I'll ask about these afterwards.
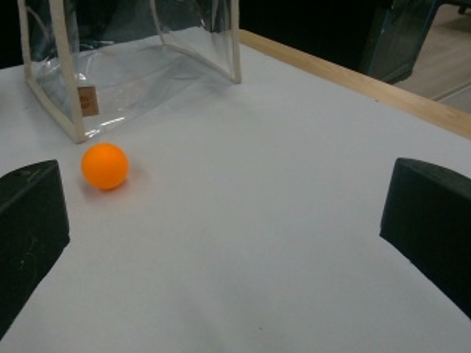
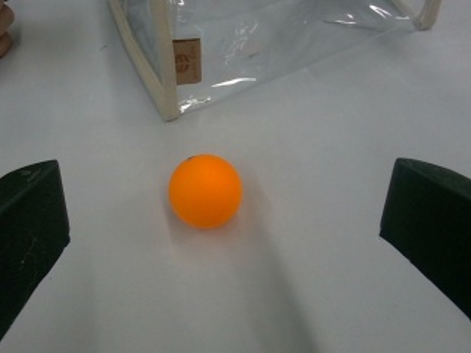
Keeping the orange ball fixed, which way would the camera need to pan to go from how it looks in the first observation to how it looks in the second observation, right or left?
left
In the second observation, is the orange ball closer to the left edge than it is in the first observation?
no
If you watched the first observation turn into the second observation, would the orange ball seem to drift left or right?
right
